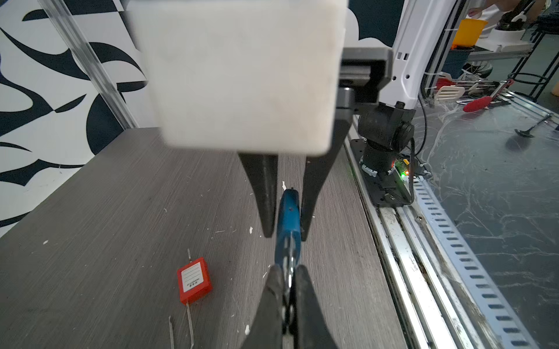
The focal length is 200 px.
Prompt: Which is nearer to us in this shot, the point at (431, 26) or the point at (174, 178)?
Response: The point at (431, 26)

Prompt: Determine whether the point at (360, 220) is positioned at a distance of less than 20 centimeters from the camera. Yes or no?
Response: No

Prompt: Is the point at (88, 29) at less than 100 centimeters from the camera? Yes or no?
Response: Yes

Prompt: Compute the norm of the vector from the point at (323, 230) to the point at (88, 29).
Response: 80.0 centimeters

Prompt: From this vantage point, how far off is the point at (323, 230)?
Response: 34.4 centimeters

Prompt: depth of the point at (246, 292)
Response: 28.0 centimeters

Prompt: Give me the range from the camera to the point at (380, 277).
Response: 28.4 centimeters

